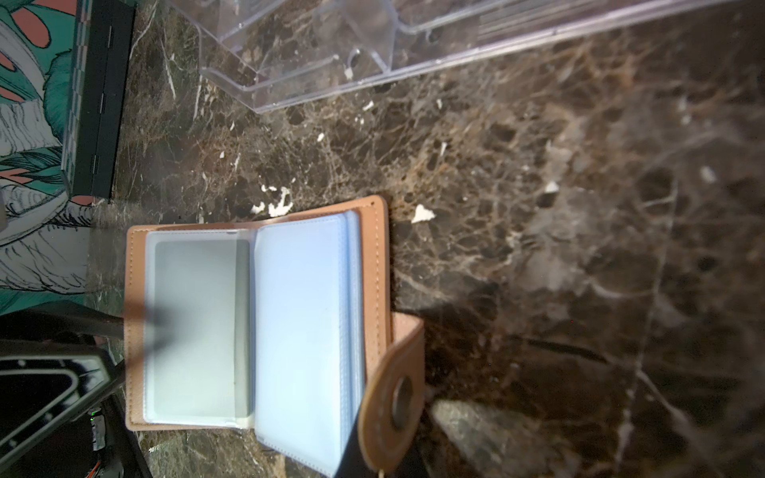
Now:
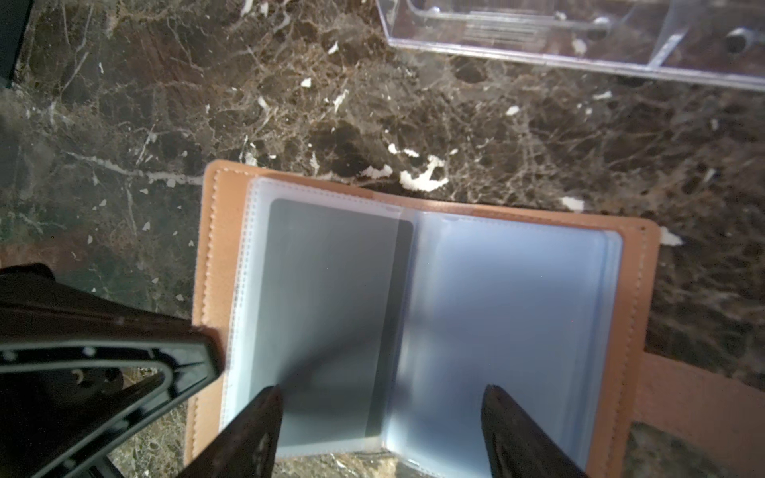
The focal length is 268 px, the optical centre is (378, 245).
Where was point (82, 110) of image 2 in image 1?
[135, 208]
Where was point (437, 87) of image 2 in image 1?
[281, 134]
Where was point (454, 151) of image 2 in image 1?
[294, 179]
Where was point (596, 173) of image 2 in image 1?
[372, 170]
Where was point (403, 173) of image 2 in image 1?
[270, 205]
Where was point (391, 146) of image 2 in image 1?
[262, 186]
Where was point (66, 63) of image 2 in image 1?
[129, 180]
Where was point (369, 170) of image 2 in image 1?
[254, 208]
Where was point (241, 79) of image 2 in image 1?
[195, 163]
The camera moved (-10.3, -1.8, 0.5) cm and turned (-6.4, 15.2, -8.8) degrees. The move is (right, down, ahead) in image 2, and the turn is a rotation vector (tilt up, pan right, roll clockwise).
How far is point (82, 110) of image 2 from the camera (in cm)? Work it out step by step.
Match in image 1: (135, 208)
Lens distortion: small, but non-square pixels can throw off triangulation
Depth by eye ≈ 21.0 cm
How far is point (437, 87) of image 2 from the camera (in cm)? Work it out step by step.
Match in image 1: (281, 134)
Lens distortion: small, but non-square pixels can throw off triangulation
Depth by eye ≈ 11.6 cm
